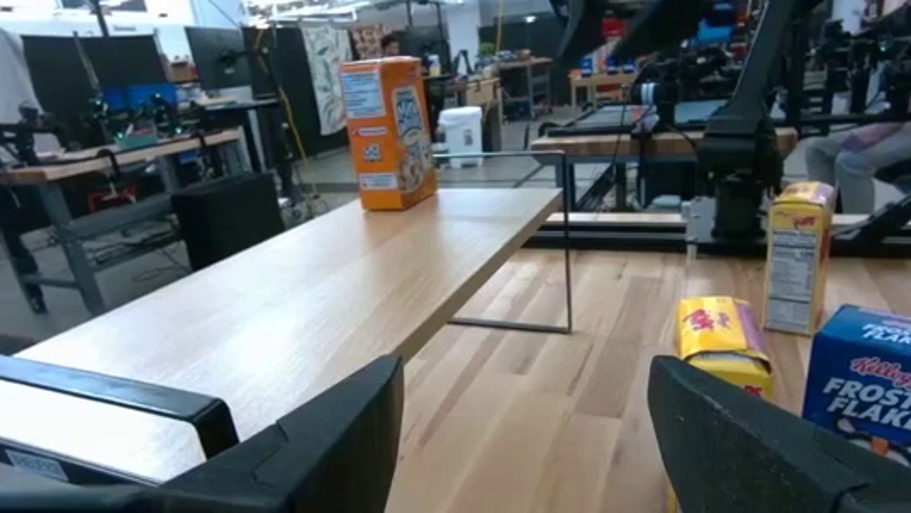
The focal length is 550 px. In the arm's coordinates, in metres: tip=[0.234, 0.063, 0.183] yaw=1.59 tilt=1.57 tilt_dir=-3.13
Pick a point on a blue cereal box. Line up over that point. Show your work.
Blue cereal box: pixel (908, 376)
Spot straight below the gripper: below the picture
Offset right in the picture: about 0.174 m
Offset up in the picture: about 0.123 m
Picture right, in the arm's axes = (cos(yaw), sin(yaw)) = (cos(1.59), sin(1.59)) = (-0.019, 1.000)
Picture up, in the arm's axes = (-sin(yaw), cos(yaw)) = (-1.000, -0.019)
Move = offset right * picture right + offset up * picture up = 0.174 * (-0.019, 1.000) + 0.123 * (-1.000, -0.019) = (-0.126, 0.172) m
New position = tip + move = (0.234, 0.063) + (-0.126, 0.172) = (0.108, 0.235) m
Distance to move = sqrt((-0.126)^2 + 0.172^2) = 0.213 m
Lined up before moving (within 0.02 m)? 0.213 >= 0.02, so no
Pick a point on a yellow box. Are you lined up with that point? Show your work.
Yellow box: pixel (803, 211)
Spot straight below the gripper: below the picture
Offset right in the picture: about 0.255 m
Offset up in the picture: about 0.363 m
Picture right, in the arm's axes = (cos(yaw), sin(yaw)) = (cos(1.59), sin(1.59)) = (-0.019, 1.000)
Picture up, in the arm's axes = (-sin(yaw), cos(yaw)) = (-1.000, -0.019)
Move = offset right * picture right + offset up * picture up = 0.255 * (-0.019, 1.000) + 0.363 * (-1.000, -0.019) = (-0.368, 0.248) m
New position = tip + move = (0.234, 0.063) + (-0.368, 0.248) = (-0.134, 0.311) m
Distance to move = sqrt((-0.368)^2 + 0.248^2) = 0.444 m
Lined up (within 0.02 m)? 0.444 >= 0.02, so no
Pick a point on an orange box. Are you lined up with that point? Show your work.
Orange box: pixel (384, 80)
Spot straight below the gripper: below the picture
Offset right in the picture: about -0.083 m
Offset up in the picture: about 0.371 m
Picture right, in the arm's axes = (cos(yaw), sin(yaw)) = (cos(1.59), sin(1.59)) = (-0.019, 1.000)
Picture up, in the arm's axes = (-sin(yaw), cos(yaw)) = (-1.000, -0.019)
Move = offset right * picture right + offset up * picture up = -0.083 * (-0.019, 1.000) + 0.371 * (-1.000, -0.019) = (-0.369, -0.090) m
New position = tip + move = (0.234, 0.063) + (-0.369, -0.090) = (-0.135, -0.027) m
Distance to move = sqrt((-0.369)^2 + (-0.090)^2) = 0.380 m
Lined up (within 0.02 m)? 0.380 >= 0.02, so no
